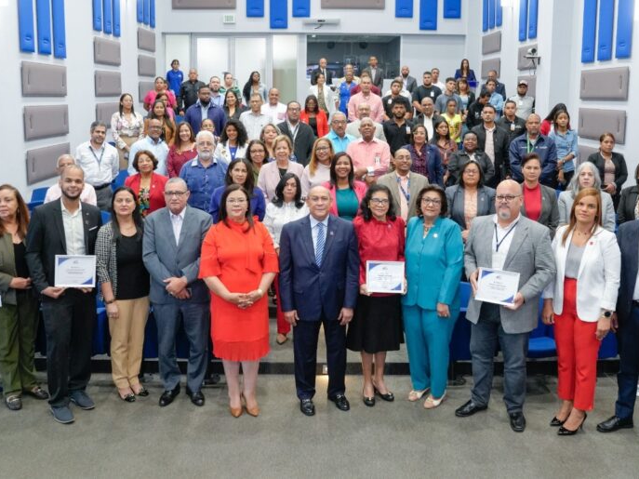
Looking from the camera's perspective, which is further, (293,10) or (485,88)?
(293,10)

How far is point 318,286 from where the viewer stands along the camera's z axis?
4.62 meters

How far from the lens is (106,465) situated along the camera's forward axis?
4.05 meters

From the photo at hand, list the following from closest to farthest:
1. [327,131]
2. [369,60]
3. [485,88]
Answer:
[327,131], [485,88], [369,60]

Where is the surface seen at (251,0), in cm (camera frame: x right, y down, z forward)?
(-139, -490, 1513)

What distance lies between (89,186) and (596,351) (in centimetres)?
443

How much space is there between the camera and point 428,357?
194 inches

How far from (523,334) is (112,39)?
922cm

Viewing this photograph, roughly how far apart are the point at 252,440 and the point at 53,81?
622 cm

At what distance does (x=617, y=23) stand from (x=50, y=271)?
6.90 meters

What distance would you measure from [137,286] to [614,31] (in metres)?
6.54

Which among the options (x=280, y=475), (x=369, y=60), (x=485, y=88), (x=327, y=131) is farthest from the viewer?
(x=369, y=60)

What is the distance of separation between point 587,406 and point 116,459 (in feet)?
8.95

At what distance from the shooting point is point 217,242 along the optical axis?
452 centimetres

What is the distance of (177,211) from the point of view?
4717mm

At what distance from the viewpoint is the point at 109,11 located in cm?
1138

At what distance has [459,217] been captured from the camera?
18.6 feet

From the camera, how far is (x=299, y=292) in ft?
15.3

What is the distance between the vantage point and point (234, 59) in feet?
51.5

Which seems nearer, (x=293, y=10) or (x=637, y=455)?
(x=637, y=455)

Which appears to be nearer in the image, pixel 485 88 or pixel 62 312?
pixel 62 312

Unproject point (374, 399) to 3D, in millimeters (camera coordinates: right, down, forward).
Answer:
(367, 1070, 4937)

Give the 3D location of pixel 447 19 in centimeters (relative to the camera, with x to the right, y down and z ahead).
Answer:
(266, -457, 1530)
